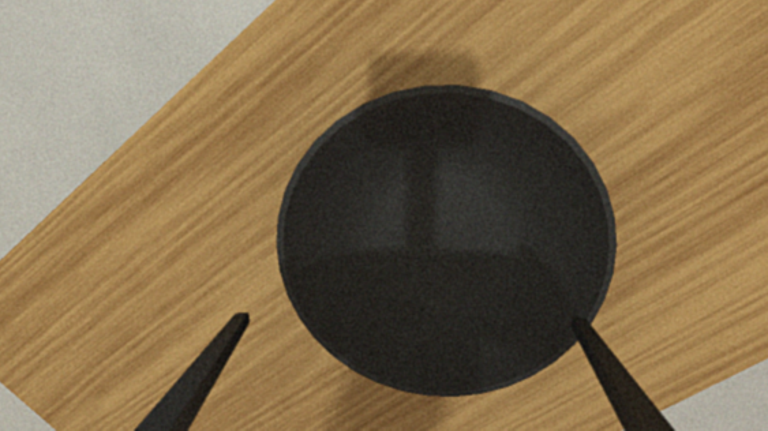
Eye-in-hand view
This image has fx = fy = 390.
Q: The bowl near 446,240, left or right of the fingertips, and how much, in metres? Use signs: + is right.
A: 0.018
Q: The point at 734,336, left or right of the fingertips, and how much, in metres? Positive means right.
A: 0.176
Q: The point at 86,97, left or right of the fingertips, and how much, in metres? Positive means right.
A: -0.169
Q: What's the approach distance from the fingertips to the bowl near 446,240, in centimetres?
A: 8.2
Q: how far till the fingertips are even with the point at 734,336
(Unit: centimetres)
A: 7.4
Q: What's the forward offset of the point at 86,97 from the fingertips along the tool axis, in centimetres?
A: 10.2
